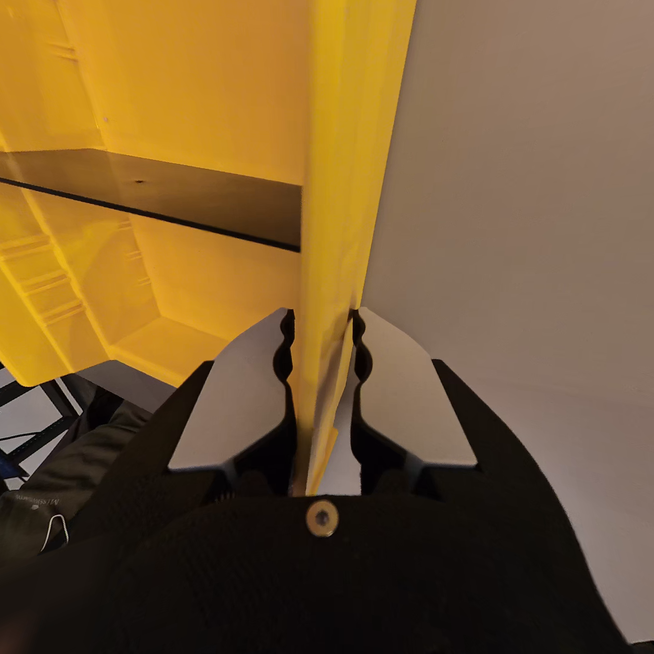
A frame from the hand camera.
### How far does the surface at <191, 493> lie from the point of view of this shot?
About 5.8 cm.

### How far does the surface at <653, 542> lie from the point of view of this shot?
About 17.0 cm.

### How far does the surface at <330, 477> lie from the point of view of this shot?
About 29.0 cm.

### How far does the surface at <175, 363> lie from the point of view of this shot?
About 21.0 cm.

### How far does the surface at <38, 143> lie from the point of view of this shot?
About 15.1 cm.

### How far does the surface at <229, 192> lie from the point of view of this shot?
About 12.3 cm.

